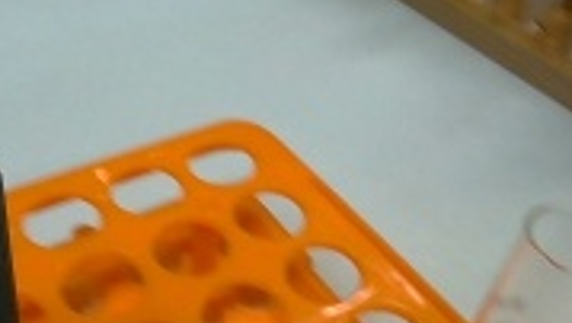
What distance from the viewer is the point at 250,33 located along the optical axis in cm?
33.1

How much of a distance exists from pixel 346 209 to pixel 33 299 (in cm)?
8.0

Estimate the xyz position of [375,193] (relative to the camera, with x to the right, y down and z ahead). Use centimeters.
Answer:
(3.3, 1.2, 25.9)

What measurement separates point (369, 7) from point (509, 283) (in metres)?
0.276

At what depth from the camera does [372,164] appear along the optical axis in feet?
0.890

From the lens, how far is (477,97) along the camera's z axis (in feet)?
1.029

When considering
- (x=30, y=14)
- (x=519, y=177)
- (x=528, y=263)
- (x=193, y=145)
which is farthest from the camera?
(x=30, y=14)

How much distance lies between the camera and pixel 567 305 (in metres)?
0.101

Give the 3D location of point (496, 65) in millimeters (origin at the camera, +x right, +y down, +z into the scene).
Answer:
(102, -46, 336)

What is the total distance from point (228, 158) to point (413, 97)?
121mm

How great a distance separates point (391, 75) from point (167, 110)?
105mm

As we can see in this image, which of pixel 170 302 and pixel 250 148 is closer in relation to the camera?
pixel 170 302

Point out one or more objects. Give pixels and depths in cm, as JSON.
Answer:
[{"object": "open tube", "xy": [544, 305], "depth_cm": 10.3}]

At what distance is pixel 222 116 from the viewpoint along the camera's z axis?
0.281m

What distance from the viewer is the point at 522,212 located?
260mm

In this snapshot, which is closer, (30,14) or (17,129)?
(17,129)

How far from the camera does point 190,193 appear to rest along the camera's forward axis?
178 millimetres

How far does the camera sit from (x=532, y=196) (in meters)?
0.267
